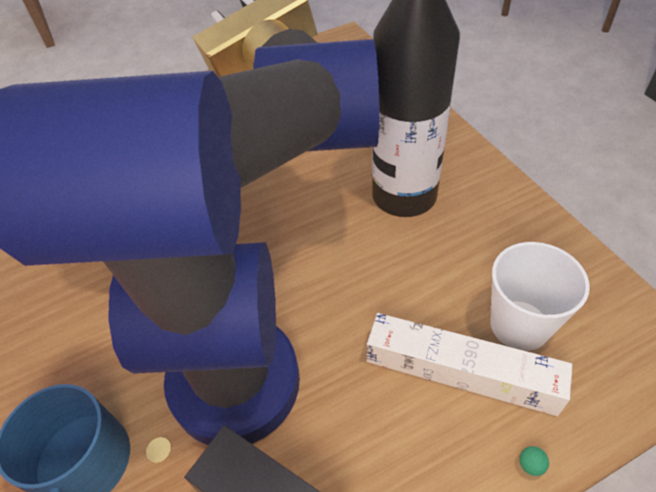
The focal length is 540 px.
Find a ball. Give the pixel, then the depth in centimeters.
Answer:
(534, 461), 48.1 centimeters

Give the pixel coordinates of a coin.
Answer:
(158,449)

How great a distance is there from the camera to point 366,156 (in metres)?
0.780

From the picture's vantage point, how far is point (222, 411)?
51.7cm

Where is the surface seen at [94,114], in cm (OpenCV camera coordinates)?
(-11.4, -6.4, 26.2)

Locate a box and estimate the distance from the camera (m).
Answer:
(470, 364), 0.525 m

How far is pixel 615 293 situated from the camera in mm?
613

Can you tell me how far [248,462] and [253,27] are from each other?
0.434m

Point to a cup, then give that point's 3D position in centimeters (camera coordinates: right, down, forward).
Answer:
(534, 291), at (22.7, 5.0, 59.1)

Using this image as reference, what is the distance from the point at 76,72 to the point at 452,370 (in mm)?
2069

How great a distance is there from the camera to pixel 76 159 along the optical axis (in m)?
0.257

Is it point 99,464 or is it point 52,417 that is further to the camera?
point 52,417

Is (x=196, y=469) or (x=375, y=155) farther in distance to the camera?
(x=375, y=155)

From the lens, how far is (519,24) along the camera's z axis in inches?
83.04

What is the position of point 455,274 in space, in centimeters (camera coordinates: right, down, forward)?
(15.2, 3.4, 64.2)

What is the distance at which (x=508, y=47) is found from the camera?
6.617 feet

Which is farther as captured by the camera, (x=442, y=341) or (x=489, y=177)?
(x=489, y=177)

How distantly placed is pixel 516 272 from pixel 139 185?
43.6 centimetres

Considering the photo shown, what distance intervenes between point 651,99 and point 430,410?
1.696m

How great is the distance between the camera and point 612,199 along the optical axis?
4.977 ft

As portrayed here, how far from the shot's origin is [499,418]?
53.2 centimetres
